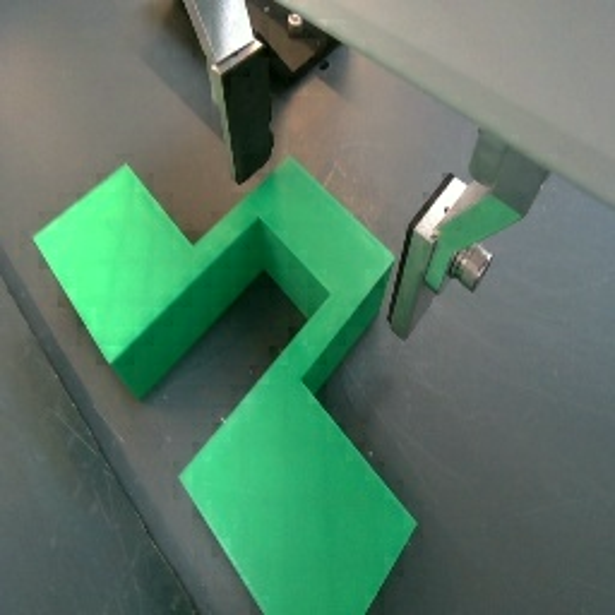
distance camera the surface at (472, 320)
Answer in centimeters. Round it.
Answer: around 17 cm
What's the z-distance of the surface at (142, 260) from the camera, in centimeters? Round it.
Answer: around 15 cm
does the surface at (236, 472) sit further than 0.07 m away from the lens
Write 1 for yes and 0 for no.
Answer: 1
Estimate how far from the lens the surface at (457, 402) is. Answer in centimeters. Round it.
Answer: around 16 cm
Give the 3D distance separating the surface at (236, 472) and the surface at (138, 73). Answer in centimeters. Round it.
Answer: around 21 cm
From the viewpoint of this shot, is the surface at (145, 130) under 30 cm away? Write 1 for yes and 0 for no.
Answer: 1
